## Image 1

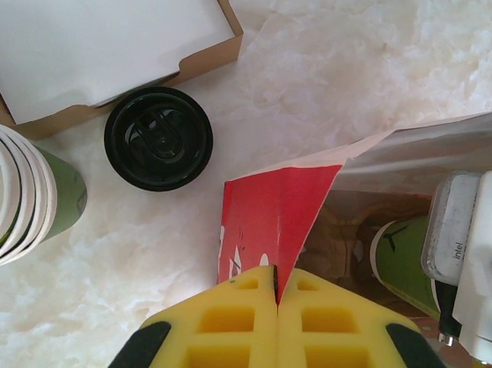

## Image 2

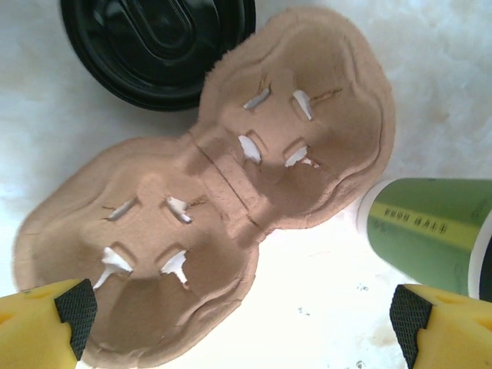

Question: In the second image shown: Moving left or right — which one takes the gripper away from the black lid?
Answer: right

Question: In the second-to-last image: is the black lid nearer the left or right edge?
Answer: left

